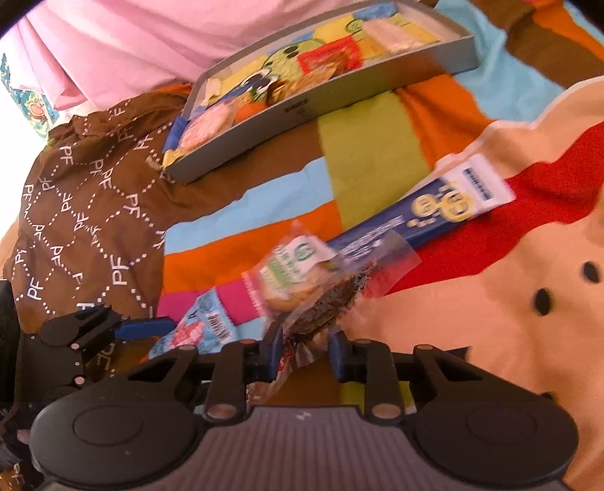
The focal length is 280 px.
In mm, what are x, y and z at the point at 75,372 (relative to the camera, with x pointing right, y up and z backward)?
(-158, -75, -132)

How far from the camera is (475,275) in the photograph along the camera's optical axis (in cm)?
15.0

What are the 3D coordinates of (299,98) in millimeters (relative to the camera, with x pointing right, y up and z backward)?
(-5, 144, -216)

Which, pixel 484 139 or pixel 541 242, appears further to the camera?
pixel 484 139

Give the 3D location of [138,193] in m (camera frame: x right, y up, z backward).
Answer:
(-0.211, 0.088, -0.302)

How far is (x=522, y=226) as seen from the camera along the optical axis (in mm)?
132

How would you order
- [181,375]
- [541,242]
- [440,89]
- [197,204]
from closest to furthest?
[181,375] → [541,242] → [440,89] → [197,204]

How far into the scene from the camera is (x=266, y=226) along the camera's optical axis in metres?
0.228

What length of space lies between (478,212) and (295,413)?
16.4 centimetres

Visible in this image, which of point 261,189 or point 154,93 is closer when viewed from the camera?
point 261,189

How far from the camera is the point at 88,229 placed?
28.3 cm

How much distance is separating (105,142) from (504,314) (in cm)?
48.6

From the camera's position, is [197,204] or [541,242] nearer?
[541,242]

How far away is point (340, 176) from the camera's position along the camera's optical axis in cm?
21.3

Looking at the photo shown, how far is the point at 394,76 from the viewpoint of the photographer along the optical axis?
7.68 inches

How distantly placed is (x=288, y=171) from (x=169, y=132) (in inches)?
8.64

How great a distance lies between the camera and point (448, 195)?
168 millimetres

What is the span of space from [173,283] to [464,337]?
25.1 cm

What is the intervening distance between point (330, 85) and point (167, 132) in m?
0.246

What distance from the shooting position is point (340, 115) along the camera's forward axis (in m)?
0.225

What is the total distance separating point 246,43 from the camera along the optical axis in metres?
0.352

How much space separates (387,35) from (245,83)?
9.09 inches

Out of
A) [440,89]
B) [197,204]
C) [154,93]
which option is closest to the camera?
[440,89]
